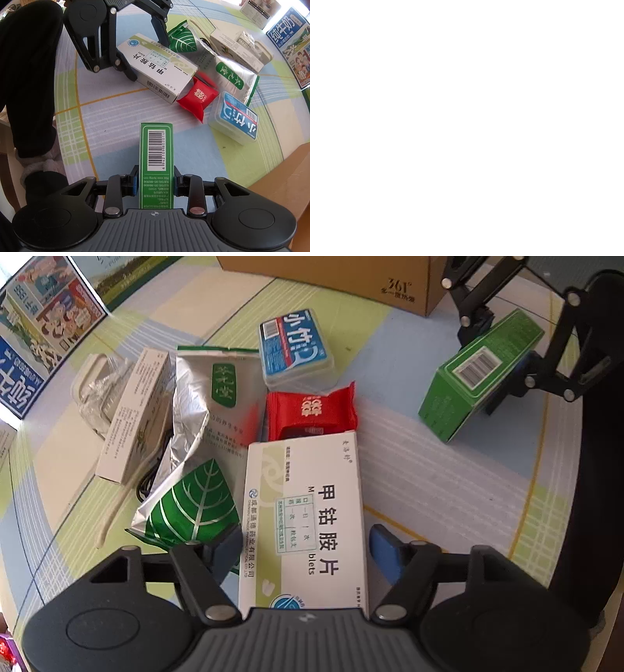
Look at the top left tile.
Q: Need the farther of the green box at (156, 155) and the white box at (155, 67) from the camera.
A: white box
Q: Tell me the distance from the camera to the checked tabletop at (116, 120). Report lengths in mm.
A: 182
Q: which one is more distant the surface at (51, 207) or the surface at (115, 173)
A: surface at (115, 173)
Q: From where this photo was taken, how far away is the surface at (143, 124) (mm)?
A: 116
Q: Which is the closer of the two, the surface at (266, 104) or the surface at (220, 167)?
A: surface at (220, 167)
Q: What is the direct line distance between the surface at (266, 104) and the green box at (156, 155) (mm)?
A: 285
Q: The surface at (105, 94) is how far from the white box at (155, 67) (mm)?
A: 77
